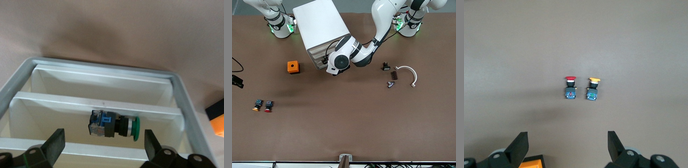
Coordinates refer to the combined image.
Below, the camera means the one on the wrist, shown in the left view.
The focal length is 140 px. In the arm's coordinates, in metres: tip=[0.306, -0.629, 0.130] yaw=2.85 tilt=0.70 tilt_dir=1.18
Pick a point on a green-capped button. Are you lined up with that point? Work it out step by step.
Green-capped button: pixel (113, 126)
Where the gripper would land if lowered vertically: (108, 103)
Error right in the picture ≈ 0.008 m
Error up in the picture ≈ -0.028 m
Picture right, in the arm's axes = (cos(yaw), sin(yaw)) = (cos(2.85), sin(2.85)) = (-0.958, 0.287)
Picture up, in the arm's axes = (-sin(yaw), cos(yaw)) = (-0.287, -0.958)
Move = error right * picture right + error up * picture up = 0.008 * (-0.958, 0.287) + (-0.028) * (-0.287, -0.958) = (0.000, 0.029) m
Goal = tip + move = (0.306, -0.629) + (0.000, 0.029) = (0.306, -0.600) m
Length of the move = sqrt(0.000^2 + 0.029^2) = 0.029 m
Lined up (within 0.02 m)? 0.029 >= 0.02, so no
